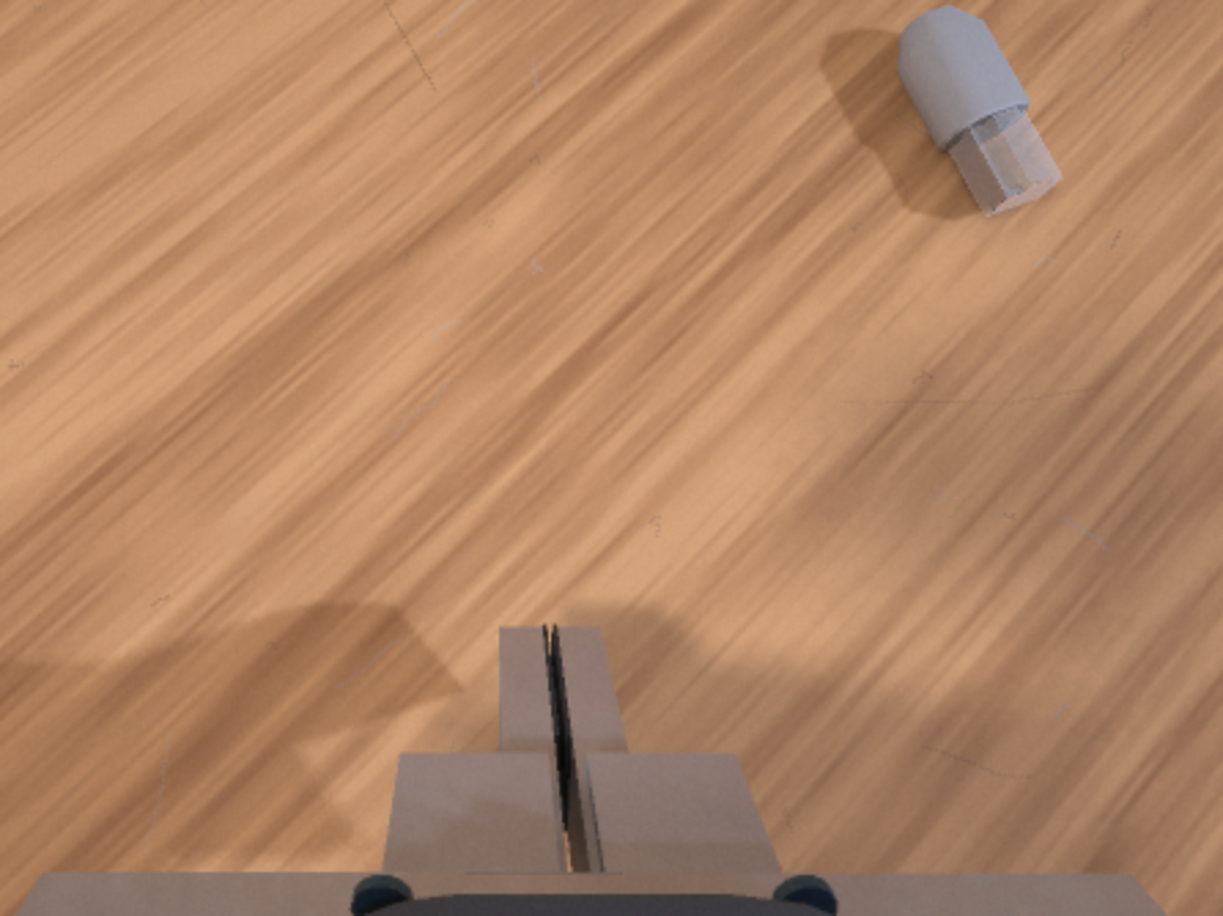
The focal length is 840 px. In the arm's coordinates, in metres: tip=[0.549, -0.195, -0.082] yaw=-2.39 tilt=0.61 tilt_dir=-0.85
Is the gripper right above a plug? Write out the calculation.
Plug: pixel (974, 108)
Spot straight below the gripper: (538, 669)
Gap right in the image ≈ 0.078 m
Gap up in the image ≈ 0.100 m
Image right, in the arm's axes = (cos(yaw), sin(yaw)) = (cos(-2.39), sin(-2.39)) = (-0.731, -0.683)
Image up, in the arm's axes = (-sin(yaw), cos(yaw)) = (0.683, -0.731)
Move = gap right * image right + gap up * image up = 0.078 * (-0.731, -0.683) + 0.100 * (0.683, -0.731) = (0.011, -0.126) m
Target = tip + move = (0.549, -0.195) + (0.011, -0.126) = (0.560, -0.321) m
Distance to move = sqrt(0.011^2 + (-0.126)^2) = 0.126 m
Lined up (within 0.02 m)? 0.126 >= 0.02, so no
